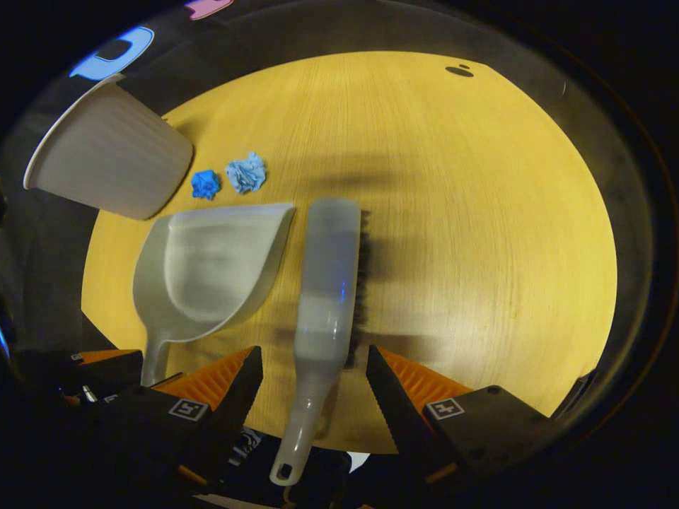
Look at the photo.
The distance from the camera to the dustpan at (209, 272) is 21 cm.
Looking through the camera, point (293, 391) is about 17 cm away.
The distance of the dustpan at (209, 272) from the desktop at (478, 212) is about 28 cm.
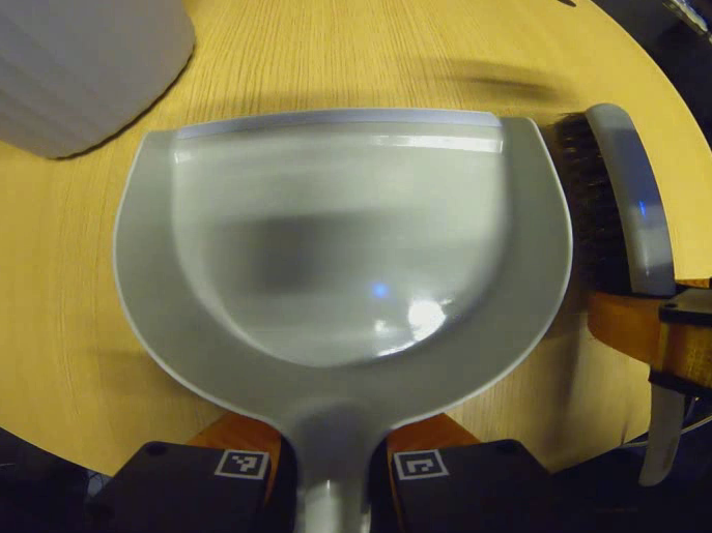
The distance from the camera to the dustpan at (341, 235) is 13 cm.
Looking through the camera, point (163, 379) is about 13 cm away.
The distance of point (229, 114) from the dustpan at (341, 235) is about 9 cm.
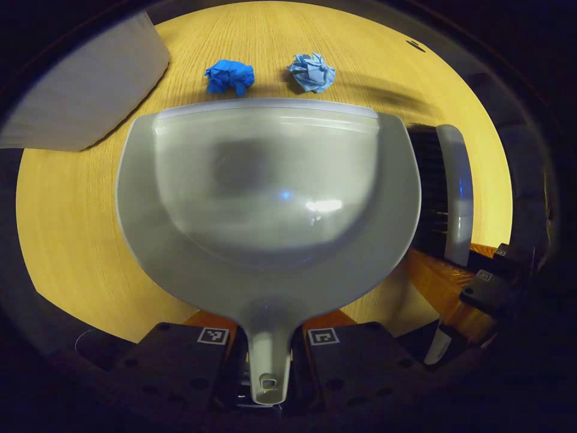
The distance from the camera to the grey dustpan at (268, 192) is 13 cm.
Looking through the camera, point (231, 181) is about 13 cm away.
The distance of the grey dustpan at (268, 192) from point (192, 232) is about 7 cm.
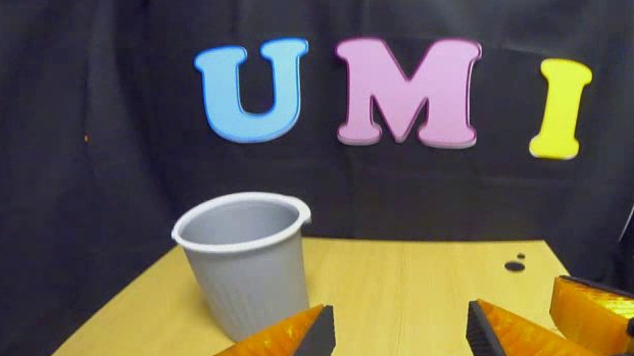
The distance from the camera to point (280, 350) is 10 cm.
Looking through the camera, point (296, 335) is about 11 cm away.
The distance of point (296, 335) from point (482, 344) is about 7 cm.
